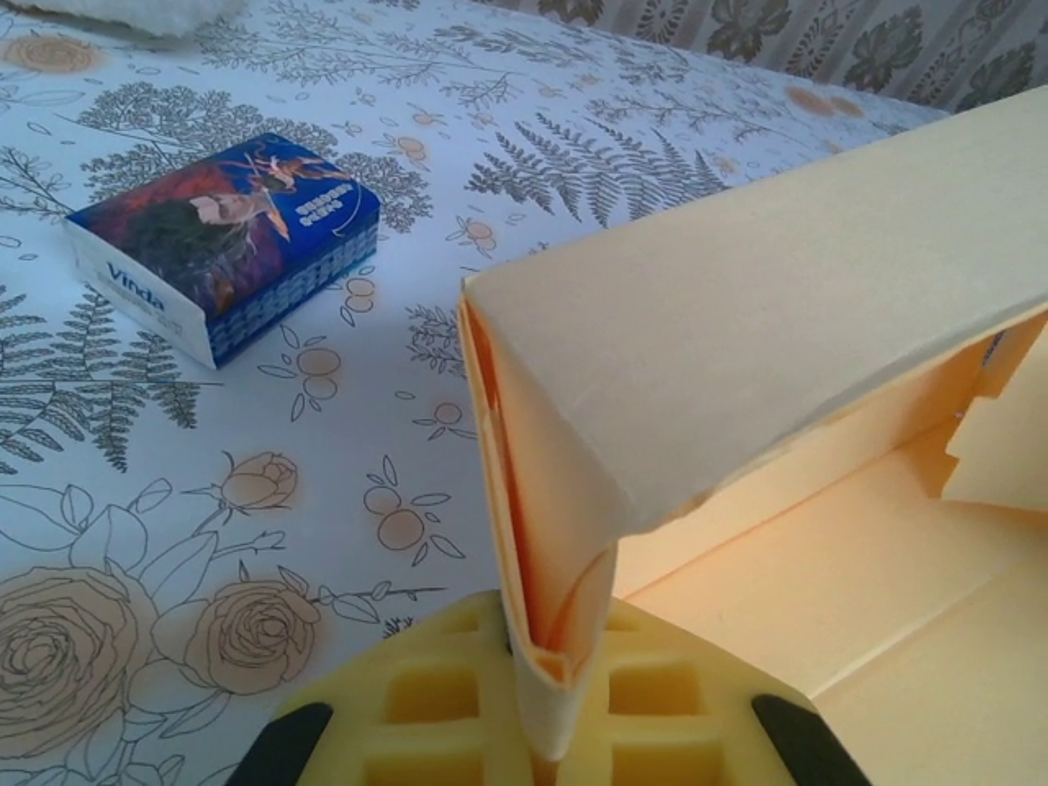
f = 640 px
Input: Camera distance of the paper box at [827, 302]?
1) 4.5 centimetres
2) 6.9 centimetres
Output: 2)
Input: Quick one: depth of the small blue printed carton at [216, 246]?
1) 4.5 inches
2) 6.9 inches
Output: 2)
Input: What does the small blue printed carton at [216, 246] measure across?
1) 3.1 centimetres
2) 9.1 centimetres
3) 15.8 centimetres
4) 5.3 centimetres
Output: 4)
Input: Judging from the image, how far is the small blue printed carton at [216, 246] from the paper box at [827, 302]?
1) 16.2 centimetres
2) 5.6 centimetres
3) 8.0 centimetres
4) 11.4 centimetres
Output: 1)
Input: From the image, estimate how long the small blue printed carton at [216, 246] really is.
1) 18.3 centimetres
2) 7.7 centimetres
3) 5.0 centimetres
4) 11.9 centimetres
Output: 2)
